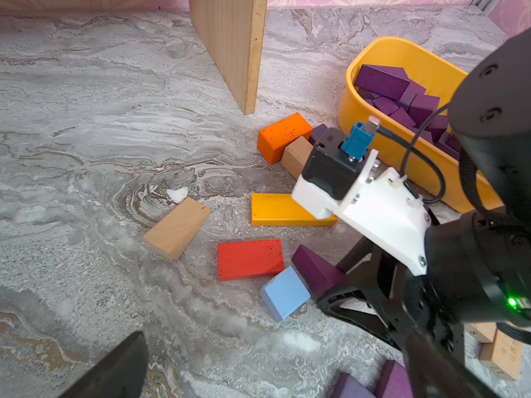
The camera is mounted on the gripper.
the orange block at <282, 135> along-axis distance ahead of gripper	22.9 cm
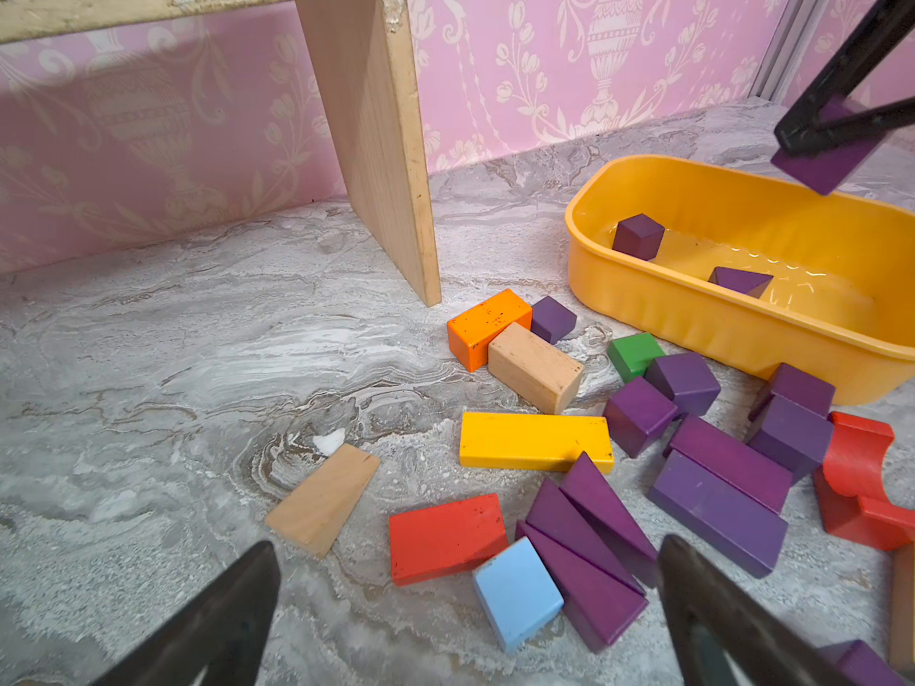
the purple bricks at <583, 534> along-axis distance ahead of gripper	6.2 cm
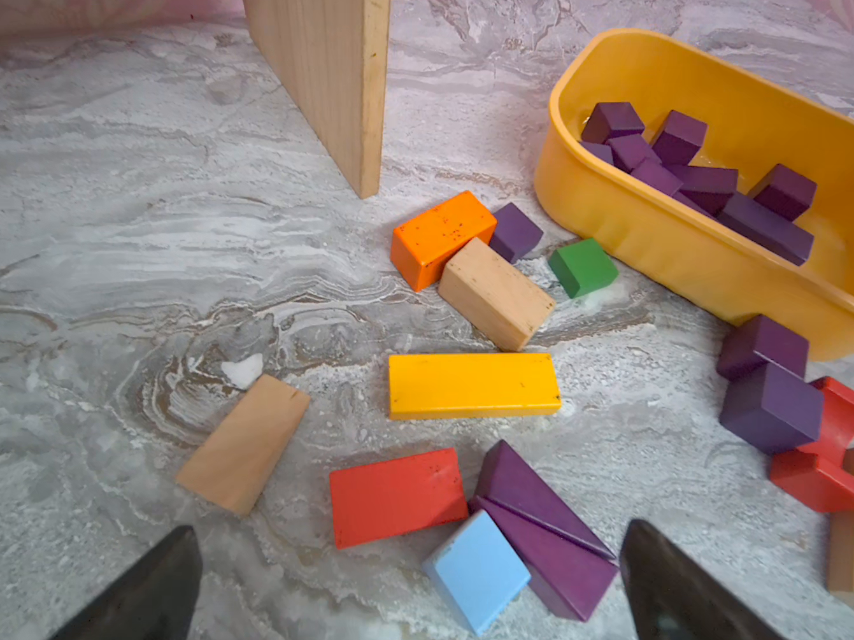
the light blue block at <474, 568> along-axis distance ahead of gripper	4.5 cm
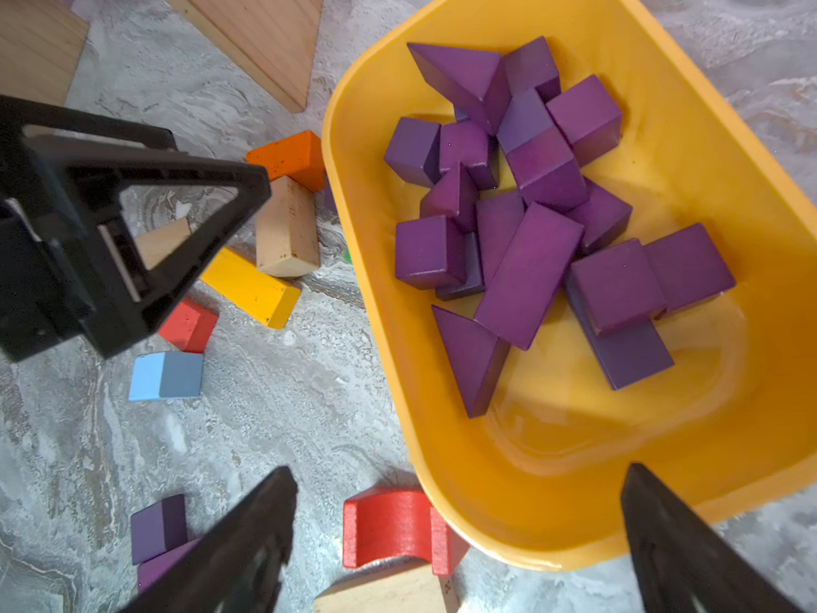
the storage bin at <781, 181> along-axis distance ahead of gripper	6.5 cm
